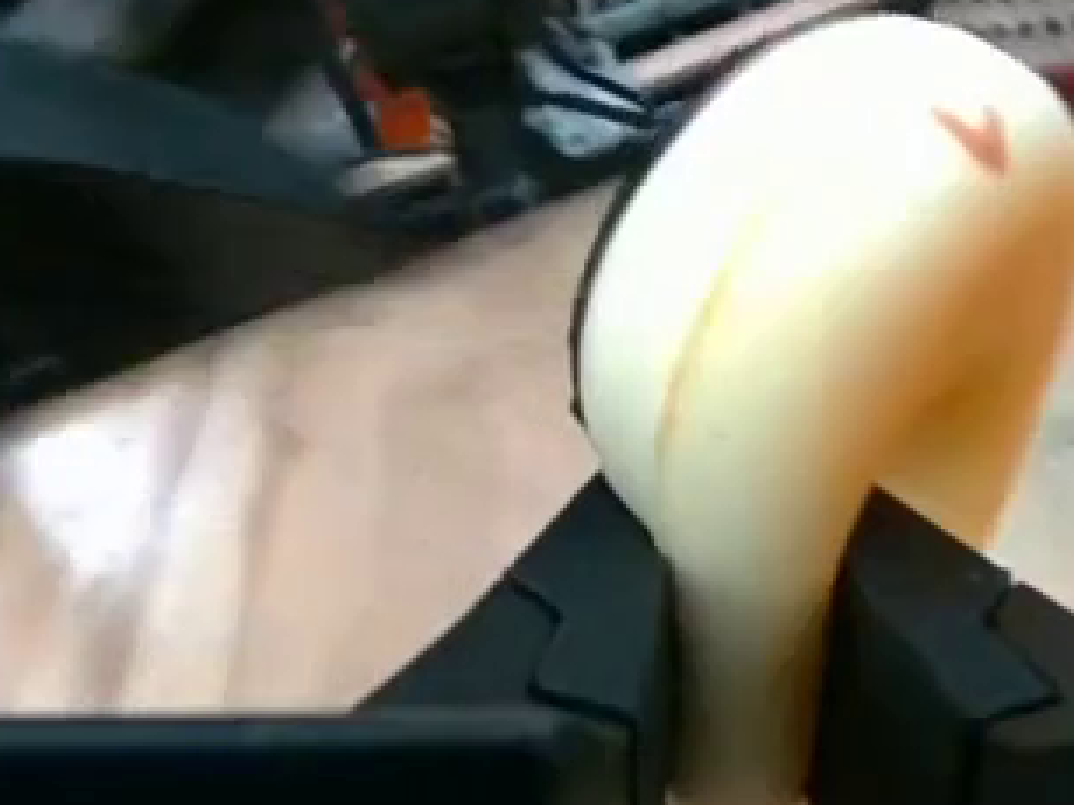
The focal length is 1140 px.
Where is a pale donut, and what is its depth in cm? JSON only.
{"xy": [827, 295], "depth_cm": 7.9}
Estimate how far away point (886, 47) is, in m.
0.09
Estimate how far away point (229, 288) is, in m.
0.12
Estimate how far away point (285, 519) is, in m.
0.45
